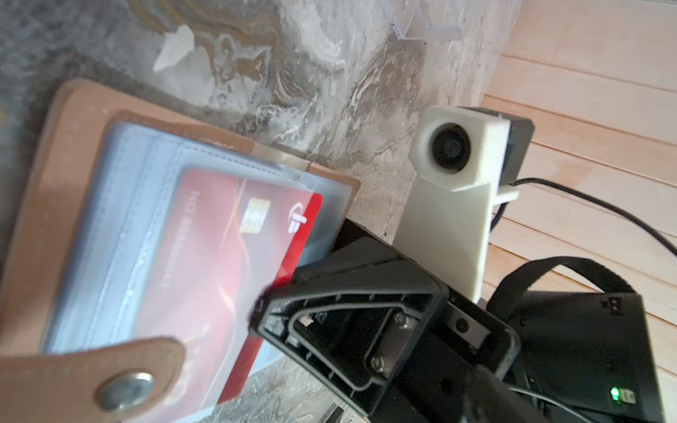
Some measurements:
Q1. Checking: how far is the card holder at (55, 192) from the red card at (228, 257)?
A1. Approx. 53 millimeters.

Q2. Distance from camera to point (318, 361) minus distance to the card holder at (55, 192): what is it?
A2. Approx. 96 millimeters.

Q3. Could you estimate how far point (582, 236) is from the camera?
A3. Approx. 664 millimeters.

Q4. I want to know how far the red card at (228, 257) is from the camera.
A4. Approx. 106 millimeters.

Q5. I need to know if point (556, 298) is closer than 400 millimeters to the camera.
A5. Yep.

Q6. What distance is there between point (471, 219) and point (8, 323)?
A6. Approx. 167 millimeters.

